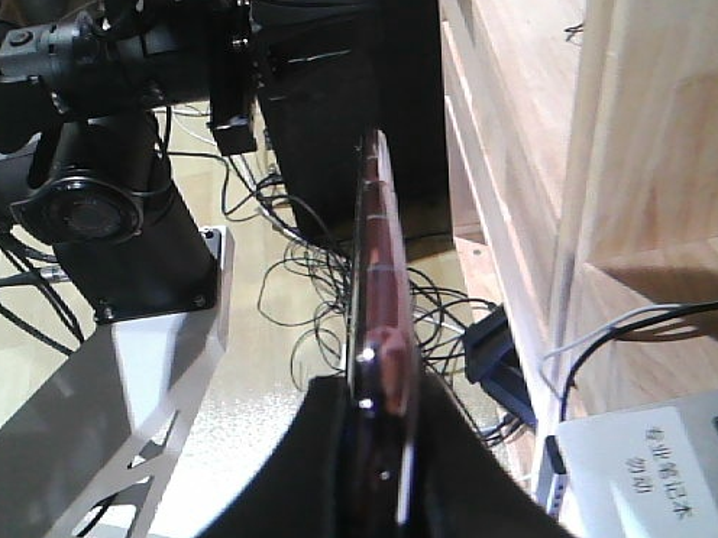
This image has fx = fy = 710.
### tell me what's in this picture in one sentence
a dark, shiny gripper points out over a floor with tangled black cables, with black robot-like machinery on the left and a pale wooden frame on the right next to a white item with chinese writing.

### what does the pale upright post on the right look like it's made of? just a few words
light-coloured wood

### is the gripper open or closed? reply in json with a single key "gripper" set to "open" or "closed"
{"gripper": "closed"}

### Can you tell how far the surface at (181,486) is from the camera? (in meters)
1.270 m

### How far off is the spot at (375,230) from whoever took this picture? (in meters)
0.131 m

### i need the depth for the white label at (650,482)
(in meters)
0.402 m

